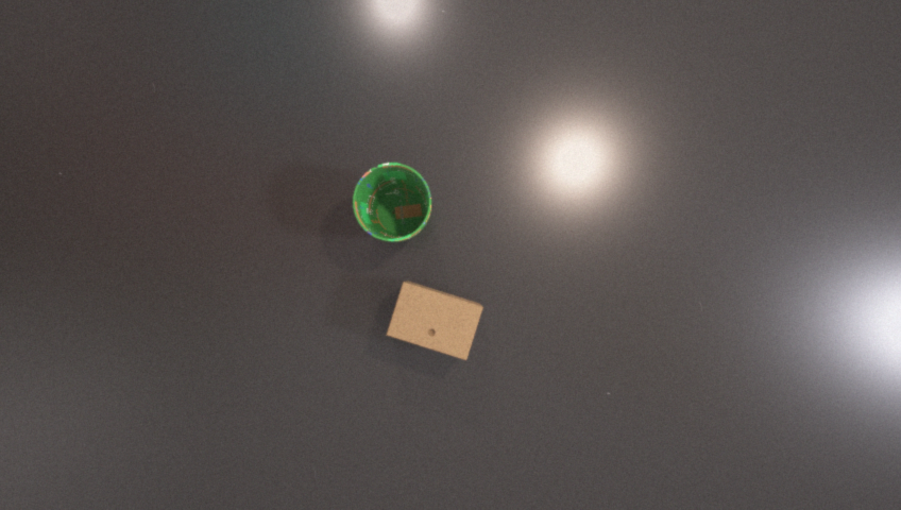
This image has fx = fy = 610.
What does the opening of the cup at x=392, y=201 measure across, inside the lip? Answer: 51 mm
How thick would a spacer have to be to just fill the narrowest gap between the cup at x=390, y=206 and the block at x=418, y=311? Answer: 29 mm
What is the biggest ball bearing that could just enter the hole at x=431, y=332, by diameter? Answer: 5 mm
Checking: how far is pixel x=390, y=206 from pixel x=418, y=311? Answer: 96 mm
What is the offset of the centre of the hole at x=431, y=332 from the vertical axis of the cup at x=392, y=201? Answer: 96 mm
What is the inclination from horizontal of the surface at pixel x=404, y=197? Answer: 0°
